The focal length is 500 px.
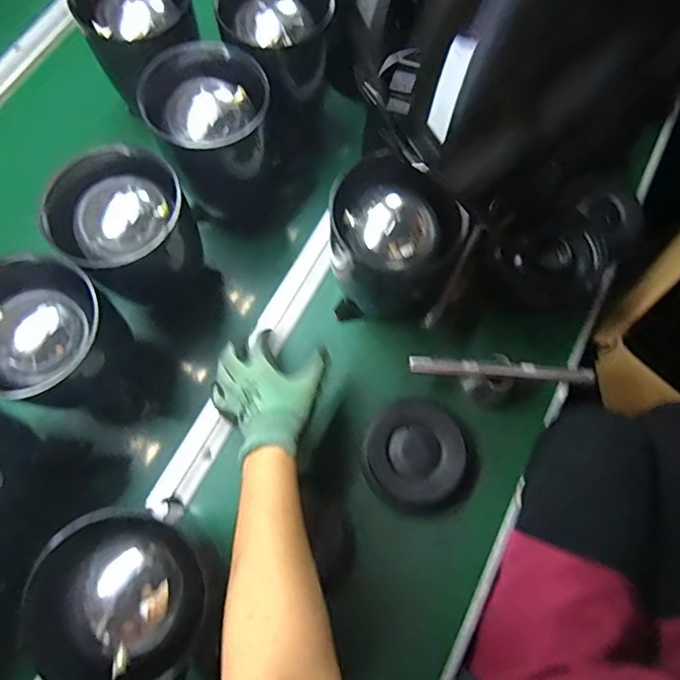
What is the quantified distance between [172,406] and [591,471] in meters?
0.485

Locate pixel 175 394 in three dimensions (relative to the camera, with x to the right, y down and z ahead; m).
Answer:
(-0.205, 0.067, 0.617)

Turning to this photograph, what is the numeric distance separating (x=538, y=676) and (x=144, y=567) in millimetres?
364

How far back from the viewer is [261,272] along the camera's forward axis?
2.397ft

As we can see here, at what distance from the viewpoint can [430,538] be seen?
574mm

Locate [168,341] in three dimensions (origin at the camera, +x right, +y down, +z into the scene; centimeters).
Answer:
(-22.1, 0.1, 63.9)

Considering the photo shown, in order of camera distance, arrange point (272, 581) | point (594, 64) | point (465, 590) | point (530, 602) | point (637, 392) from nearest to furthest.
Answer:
point (272, 581) < point (530, 602) < point (465, 590) < point (637, 392) < point (594, 64)

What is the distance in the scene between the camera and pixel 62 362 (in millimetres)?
461

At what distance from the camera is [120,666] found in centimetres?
37.2

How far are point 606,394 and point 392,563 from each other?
13.98 inches

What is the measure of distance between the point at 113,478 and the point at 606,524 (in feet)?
1.784

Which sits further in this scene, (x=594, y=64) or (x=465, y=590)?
(x=594, y=64)

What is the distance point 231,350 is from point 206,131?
0.236 metres

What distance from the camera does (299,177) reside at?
68.7cm

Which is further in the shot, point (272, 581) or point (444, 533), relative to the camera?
point (444, 533)

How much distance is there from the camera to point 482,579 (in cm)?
55.1

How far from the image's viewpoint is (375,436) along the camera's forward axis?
566mm

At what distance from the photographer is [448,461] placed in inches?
21.99

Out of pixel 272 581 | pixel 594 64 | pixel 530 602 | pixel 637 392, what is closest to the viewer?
pixel 272 581

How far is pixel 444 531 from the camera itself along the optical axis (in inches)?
22.70

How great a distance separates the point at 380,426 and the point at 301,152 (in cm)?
38.0

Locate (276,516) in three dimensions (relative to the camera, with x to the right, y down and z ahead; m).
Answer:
(-0.050, 0.139, 0.391)

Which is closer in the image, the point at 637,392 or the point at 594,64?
the point at 637,392
